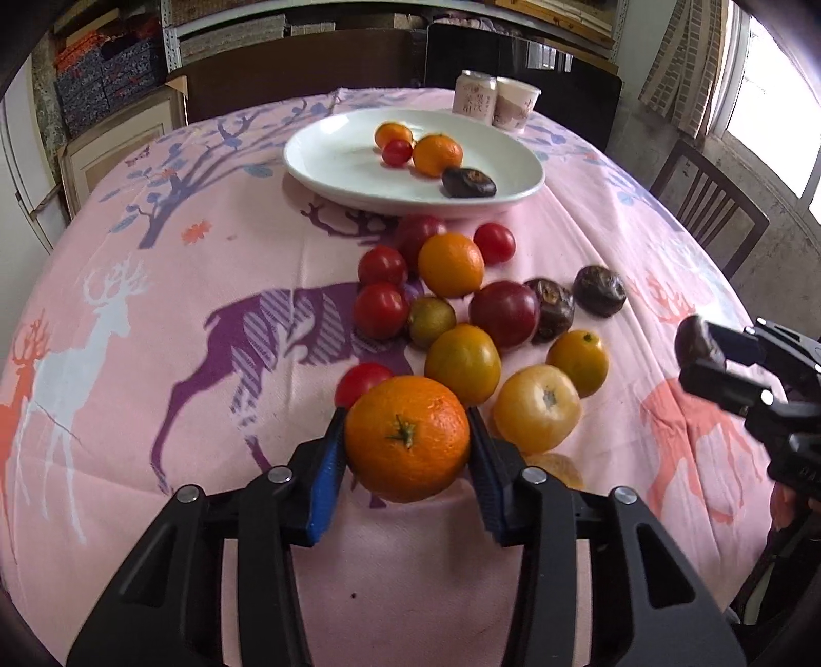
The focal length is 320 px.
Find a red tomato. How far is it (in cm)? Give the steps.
Pixel: (380, 307)
Edges: (381, 282), (381, 339)
Apparent size = 339 - 282 = 57 px
True size: about 3.0 cm
Depth = focal length * true size / apparent size = 320 * 3.0 / 57 = 16.8 cm
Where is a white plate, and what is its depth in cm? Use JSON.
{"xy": [332, 156], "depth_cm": 28.6}
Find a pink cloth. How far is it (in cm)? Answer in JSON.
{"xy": [195, 297], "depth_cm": 18.3}
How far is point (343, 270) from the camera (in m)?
0.203
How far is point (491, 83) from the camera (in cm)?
33.5
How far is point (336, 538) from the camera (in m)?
0.116
